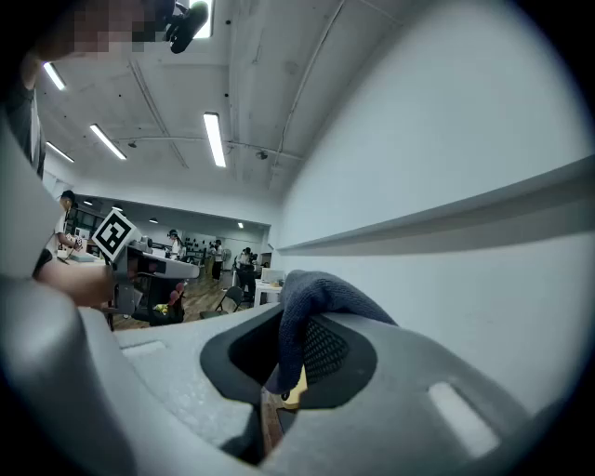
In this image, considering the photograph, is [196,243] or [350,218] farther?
[196,243]

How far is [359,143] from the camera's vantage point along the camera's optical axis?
0.881 m

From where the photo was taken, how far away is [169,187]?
9.602 ft

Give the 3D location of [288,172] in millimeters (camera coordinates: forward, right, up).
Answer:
(2862, -139, 1356)

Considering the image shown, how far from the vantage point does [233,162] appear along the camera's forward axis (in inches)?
112.52

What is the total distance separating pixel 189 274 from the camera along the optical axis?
20.0 centimetres

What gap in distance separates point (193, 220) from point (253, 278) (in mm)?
3595

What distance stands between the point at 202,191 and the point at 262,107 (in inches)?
103.05

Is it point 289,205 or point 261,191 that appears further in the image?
point 261,191

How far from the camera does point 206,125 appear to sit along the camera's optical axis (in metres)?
1.439

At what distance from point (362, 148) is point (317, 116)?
1.212 meters

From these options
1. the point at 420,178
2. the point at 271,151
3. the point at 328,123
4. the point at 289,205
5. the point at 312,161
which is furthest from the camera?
the point at 289,205

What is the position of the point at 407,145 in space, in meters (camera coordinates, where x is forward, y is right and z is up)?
(0.508, 0.550, 0.442)

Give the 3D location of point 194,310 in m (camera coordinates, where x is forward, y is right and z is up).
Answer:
(2.265, -2.001, -1.486)

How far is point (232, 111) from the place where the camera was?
1.489m

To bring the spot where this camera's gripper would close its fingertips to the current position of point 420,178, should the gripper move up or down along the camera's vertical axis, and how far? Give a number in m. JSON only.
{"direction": "up", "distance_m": 0.298}

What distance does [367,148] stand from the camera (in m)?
0.795

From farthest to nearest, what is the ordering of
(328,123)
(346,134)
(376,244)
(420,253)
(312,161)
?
(312,161) → (328,123) → (346,134) → (376,244) → (420,253)

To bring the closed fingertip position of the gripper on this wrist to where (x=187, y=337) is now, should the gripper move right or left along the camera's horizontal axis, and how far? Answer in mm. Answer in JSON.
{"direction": "left", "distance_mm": 43}

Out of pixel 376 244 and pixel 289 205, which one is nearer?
pixel 376 244

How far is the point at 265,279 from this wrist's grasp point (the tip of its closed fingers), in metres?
2.600

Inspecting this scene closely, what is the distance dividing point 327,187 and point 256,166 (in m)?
2.355

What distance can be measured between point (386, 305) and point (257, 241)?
15.990 feet

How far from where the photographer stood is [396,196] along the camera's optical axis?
57.8 centimetres

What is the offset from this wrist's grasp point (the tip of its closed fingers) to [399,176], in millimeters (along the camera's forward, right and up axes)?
(458, 515, 344)

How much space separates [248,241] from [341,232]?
4520 millimetres

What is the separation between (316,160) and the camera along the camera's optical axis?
5.503 feet
